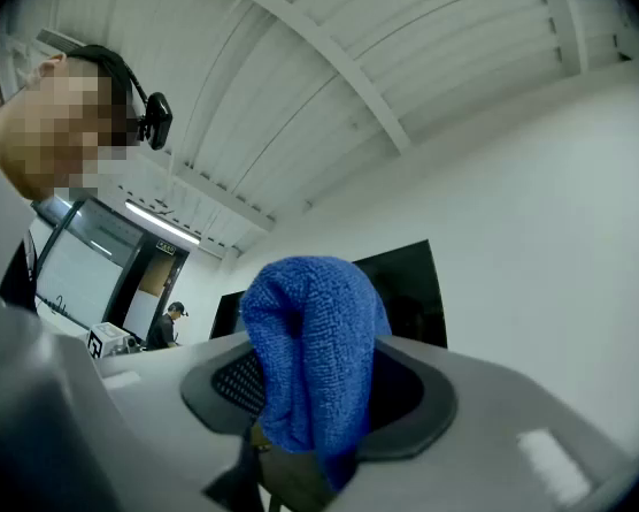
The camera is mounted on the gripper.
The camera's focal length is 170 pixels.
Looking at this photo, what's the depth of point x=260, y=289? Approximately 2.7 in.
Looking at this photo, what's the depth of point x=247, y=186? Approximately 72.0 in.
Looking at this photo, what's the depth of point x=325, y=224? Approximately 58.6 in.
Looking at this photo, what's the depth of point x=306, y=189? Approximately 70.3 in.
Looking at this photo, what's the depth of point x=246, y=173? Approximately 65.1 in.
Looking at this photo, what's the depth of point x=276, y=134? Approximately 49.5 in.
